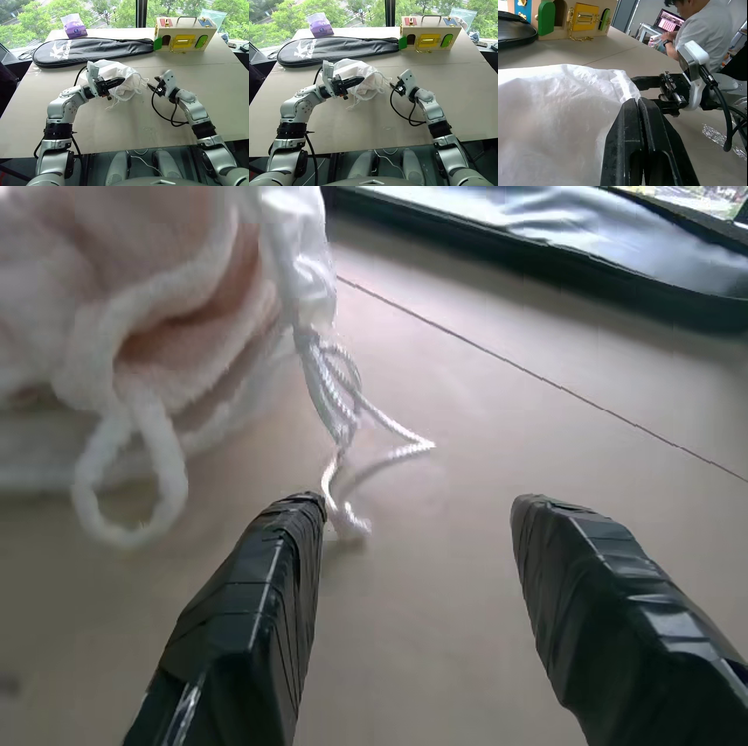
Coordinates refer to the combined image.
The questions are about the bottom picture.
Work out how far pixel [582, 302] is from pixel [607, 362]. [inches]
About 2.6 inches.
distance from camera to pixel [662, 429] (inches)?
About 8.0 inches.
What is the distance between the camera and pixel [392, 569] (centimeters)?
About 14.2 centimeters.
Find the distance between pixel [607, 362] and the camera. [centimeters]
About 23.6 centimeters.
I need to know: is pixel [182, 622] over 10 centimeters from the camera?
No.
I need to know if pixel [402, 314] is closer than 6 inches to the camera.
No.
